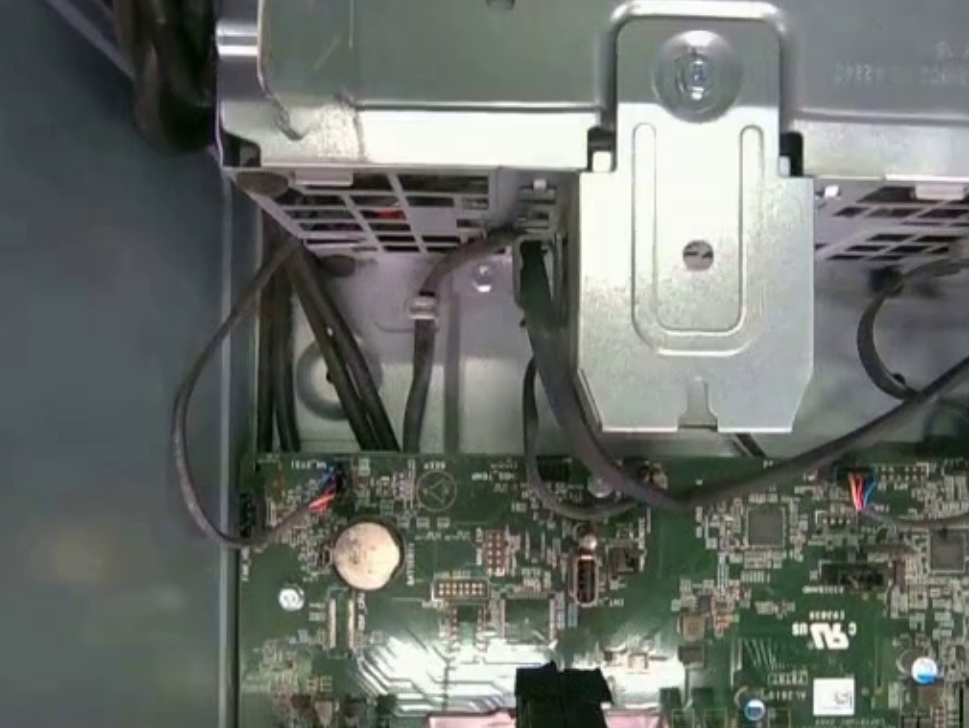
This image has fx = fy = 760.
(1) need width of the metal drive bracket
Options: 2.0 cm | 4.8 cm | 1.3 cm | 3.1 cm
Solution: 4.8 cm
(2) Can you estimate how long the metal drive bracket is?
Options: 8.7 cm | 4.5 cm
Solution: 8.7 cm
